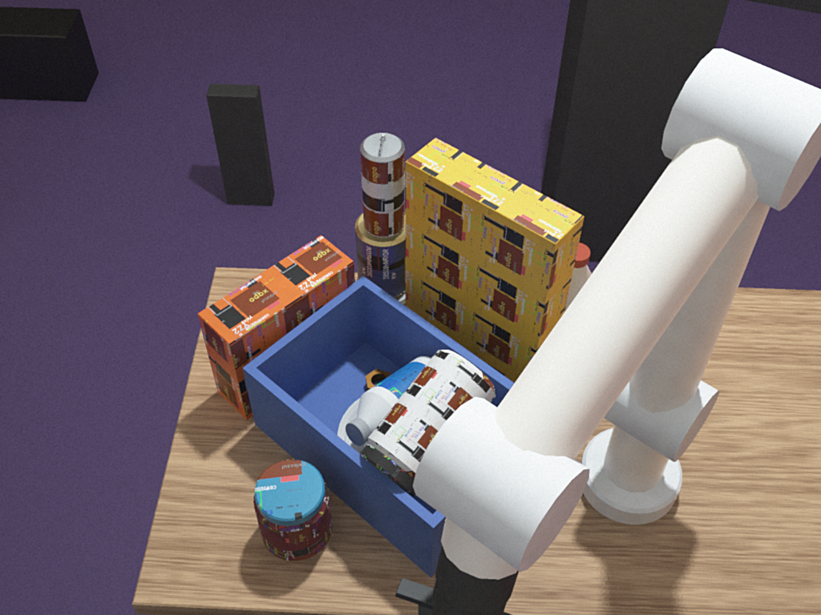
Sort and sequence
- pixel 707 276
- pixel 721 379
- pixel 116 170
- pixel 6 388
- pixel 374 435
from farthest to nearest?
pixel 116 170
pixel 6 388
pixel 721 379
pixel 374 435
pixel 707 276

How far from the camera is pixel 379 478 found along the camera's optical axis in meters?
1.00

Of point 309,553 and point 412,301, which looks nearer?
point 309,553

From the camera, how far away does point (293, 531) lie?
100.3 cm

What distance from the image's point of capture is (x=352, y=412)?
1169mm

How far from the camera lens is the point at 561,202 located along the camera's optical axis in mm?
2375

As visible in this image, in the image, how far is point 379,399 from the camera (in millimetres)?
1080

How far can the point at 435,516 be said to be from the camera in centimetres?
96.9

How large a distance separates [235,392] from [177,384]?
1.17m

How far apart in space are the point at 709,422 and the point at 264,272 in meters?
0.59

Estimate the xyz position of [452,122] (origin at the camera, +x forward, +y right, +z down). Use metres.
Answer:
(2.923, 0.132, -0.579)

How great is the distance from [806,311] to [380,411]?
0.65 metres

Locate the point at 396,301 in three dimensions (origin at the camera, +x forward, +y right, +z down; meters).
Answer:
(1.160, -0.017, -0.007)

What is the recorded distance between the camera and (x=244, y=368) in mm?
1091

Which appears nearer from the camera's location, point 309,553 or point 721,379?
point 309,553

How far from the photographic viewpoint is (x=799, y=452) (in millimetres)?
1161

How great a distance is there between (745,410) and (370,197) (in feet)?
1.81
